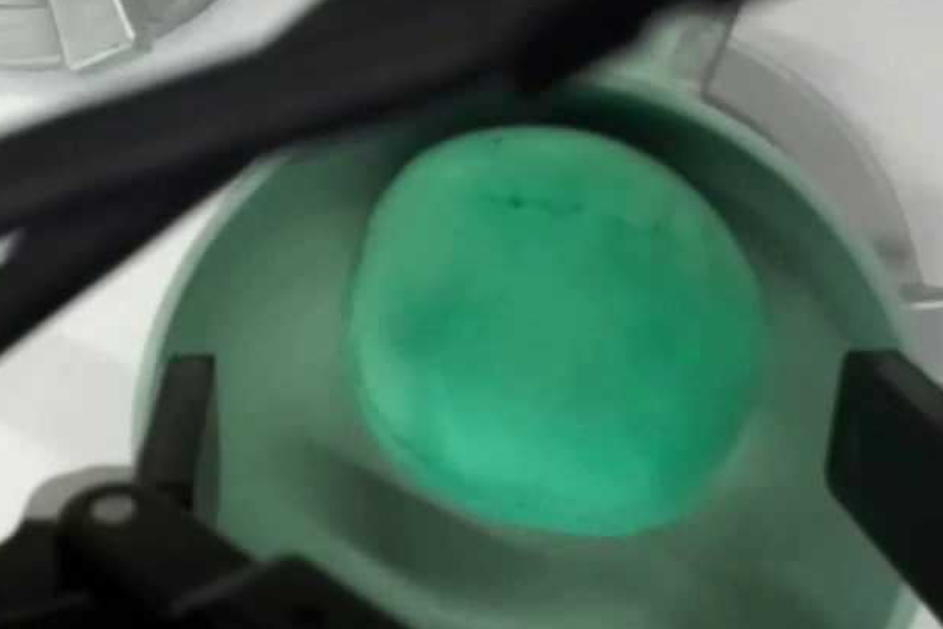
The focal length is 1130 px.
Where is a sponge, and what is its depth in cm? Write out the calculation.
Pixel: (552, 320)
Opposite edges: (347, 300), (759, 359)
Apparent size = √((759 − 347)² + (359 − 300)²) = 416 px
True size ≈ 5.9 cm
Depth = focal length × true size / apparent size = 1130 × 5.9 / 416 = 16.0 cm
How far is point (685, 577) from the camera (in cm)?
19.5
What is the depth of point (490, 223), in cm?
15.9
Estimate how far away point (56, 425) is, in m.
0.27
